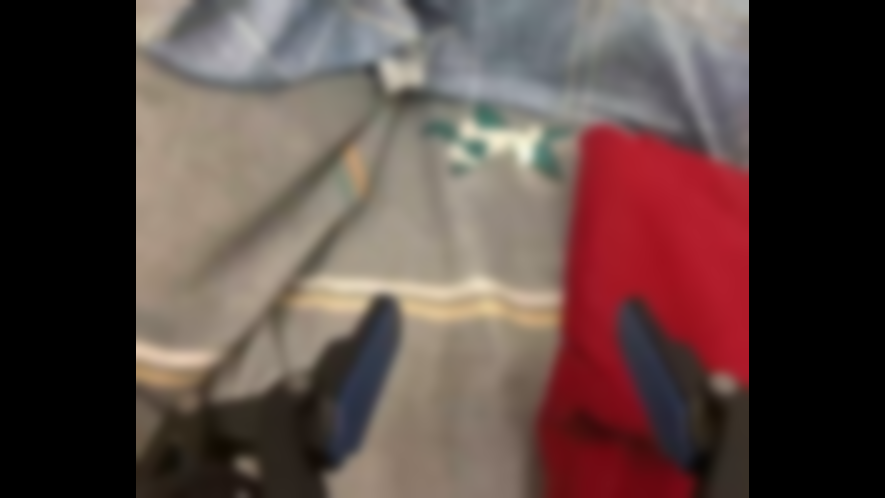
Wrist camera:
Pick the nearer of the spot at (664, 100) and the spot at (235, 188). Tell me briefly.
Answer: the spot at (235, 188)
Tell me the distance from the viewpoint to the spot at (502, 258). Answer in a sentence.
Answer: It's roughly 18.7 cm from the lens.
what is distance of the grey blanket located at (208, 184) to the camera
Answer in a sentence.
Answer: That's 16.8 cm.
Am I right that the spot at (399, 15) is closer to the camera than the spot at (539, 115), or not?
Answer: Yes
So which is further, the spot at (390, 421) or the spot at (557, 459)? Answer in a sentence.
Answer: It would be the spot at (390, 421).
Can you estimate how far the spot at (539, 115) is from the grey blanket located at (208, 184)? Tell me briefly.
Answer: Just about 22.1 cm.
